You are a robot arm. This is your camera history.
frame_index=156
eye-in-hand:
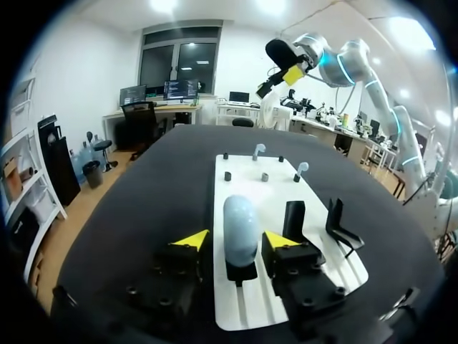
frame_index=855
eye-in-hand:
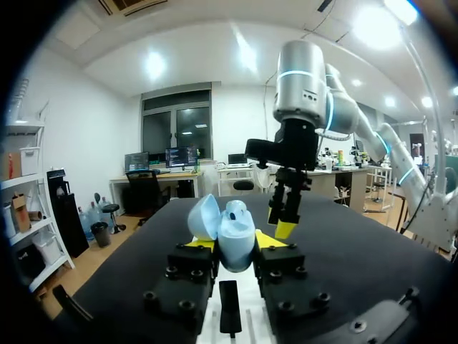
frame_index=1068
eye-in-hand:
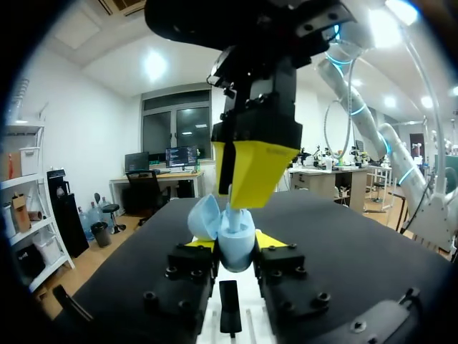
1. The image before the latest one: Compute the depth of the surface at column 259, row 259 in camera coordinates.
Approximately 78 mm.
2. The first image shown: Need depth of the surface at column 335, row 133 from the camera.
1445 mm from the camera.
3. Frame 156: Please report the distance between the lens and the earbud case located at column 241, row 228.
Depth: 86 mm.
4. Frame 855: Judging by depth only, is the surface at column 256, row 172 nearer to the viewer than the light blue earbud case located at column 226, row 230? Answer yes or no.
no
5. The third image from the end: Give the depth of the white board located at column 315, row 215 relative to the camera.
The camera is 174 mm from the white board located at column 315, row 215.
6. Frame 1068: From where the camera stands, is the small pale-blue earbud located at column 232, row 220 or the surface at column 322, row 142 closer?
The small pale-blue earbud located at column 232, row 220 sits closer.
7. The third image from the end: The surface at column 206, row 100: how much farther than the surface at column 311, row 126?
About 820 mm.
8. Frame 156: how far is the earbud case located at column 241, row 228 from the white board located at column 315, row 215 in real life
Roughly 136 mm.
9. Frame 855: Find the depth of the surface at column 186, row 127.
Depth: 2819 mm.
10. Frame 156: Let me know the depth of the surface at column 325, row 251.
Estimated at 122 mm.
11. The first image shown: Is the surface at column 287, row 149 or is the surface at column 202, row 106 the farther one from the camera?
The surface at column 202, row 106, I'd say.
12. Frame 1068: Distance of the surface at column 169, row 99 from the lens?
About 2714 mm from the camera.
